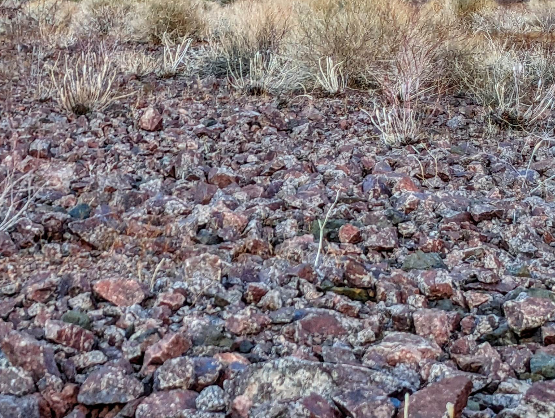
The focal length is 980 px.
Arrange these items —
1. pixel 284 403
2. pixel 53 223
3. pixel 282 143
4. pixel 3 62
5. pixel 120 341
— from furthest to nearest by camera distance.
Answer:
pixel 3 62 → pixel 282 143 → pixel 53 223 → pixel 120 341 → pixel 284 403

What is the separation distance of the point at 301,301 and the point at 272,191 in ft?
5.36

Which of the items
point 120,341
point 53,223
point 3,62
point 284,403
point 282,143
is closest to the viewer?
point 284,403

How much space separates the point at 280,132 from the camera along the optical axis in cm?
698

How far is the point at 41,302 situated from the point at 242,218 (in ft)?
4.09

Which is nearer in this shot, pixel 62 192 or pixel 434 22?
pixel 62 192

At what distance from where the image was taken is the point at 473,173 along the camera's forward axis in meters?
5.91

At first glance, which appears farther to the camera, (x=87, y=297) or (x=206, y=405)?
(x=87, y=297)

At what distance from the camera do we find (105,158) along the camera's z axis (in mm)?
6022

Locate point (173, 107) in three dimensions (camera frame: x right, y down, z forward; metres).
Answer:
(-0.82, -0.81, 7.78)

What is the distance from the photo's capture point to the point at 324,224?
4.51 m

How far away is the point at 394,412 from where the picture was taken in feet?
8.95

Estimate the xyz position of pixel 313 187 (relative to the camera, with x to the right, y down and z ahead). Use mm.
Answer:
(183, -116, 5260)

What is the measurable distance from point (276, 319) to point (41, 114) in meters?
4.39

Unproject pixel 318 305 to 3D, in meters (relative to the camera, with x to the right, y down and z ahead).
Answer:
(0.14, 0.35, 3.64)

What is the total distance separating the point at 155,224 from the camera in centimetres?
451

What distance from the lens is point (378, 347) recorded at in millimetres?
3200

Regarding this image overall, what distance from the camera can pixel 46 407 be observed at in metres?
2.85

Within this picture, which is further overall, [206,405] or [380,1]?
[380,1]

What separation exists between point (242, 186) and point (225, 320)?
6.54 ft

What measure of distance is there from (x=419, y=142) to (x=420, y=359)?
145 inches

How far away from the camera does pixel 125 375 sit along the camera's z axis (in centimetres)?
296

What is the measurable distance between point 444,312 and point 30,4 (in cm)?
1583
